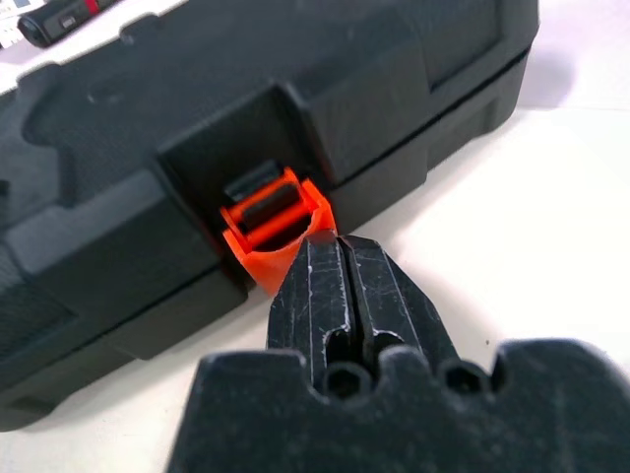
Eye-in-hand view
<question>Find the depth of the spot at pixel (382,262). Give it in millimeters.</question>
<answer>~80 millimeters</answer>
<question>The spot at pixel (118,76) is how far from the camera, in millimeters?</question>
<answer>~137 millimeters</answer>
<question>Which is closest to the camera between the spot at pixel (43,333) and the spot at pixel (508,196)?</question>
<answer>The spot at pixel (43,333)</answer>
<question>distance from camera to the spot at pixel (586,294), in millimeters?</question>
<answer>~106 millimeters</answer>
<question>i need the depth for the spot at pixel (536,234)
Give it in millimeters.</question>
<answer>~121 millimeters</answer>
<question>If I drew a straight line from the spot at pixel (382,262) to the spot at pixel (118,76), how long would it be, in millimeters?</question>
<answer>~119 millimeters</answer>
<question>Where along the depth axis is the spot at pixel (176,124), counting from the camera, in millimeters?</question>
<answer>~102 millimeters</answer>
